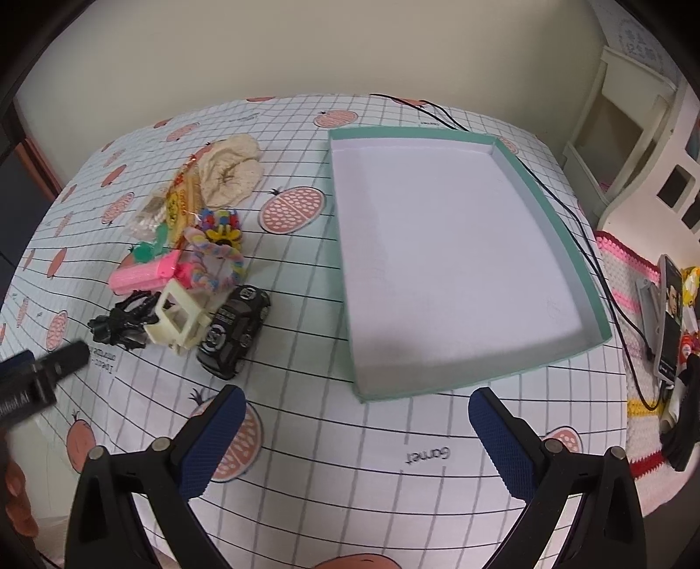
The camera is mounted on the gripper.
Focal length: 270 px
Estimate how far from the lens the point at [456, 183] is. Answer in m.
0.223m
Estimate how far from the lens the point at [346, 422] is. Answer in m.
0.142m
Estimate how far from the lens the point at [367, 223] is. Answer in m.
0.203m
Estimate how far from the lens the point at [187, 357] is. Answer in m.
0.157m
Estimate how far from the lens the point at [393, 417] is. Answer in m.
0.142m
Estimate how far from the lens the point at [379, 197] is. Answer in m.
0.215m
